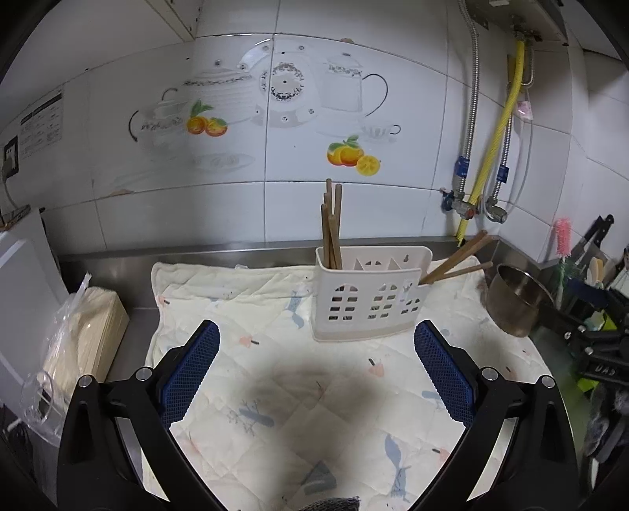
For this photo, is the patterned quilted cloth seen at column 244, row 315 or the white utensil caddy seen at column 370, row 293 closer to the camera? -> The white utensil caddy.
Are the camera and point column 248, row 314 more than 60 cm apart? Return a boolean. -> False
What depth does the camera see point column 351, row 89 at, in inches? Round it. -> 13 in.
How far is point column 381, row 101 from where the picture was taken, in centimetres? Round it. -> 34 cm.
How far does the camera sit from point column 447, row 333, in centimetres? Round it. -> 40 cm.
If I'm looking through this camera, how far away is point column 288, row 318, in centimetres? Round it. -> 41 cm.
